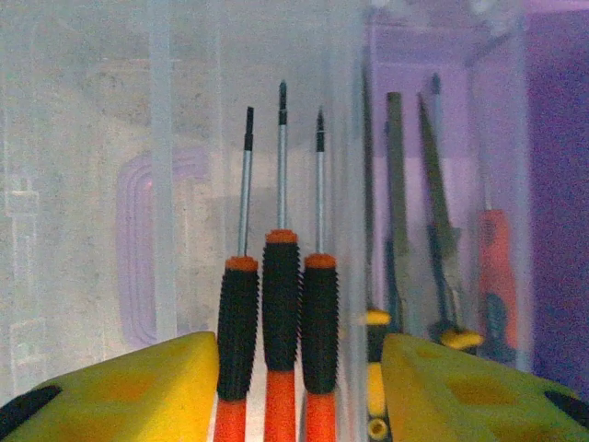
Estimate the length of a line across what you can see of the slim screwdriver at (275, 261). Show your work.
Physical span ≈ 1.2 cm
Endpoints: (262, 261), (299, 261)
Apparent span = 299 - 262 = 37 px
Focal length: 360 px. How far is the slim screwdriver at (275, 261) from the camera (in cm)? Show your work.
Depth = focal length * physical span / apparent span = 360 * 1.2 / 37 = 11.7 cm
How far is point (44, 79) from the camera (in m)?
0.218
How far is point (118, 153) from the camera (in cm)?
22.4
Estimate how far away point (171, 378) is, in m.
0.066
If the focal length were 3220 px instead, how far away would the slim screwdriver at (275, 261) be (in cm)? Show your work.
Depth = focal length * physical span / apparent span = 3220 * 1.2 / 37 = 104.4 cm
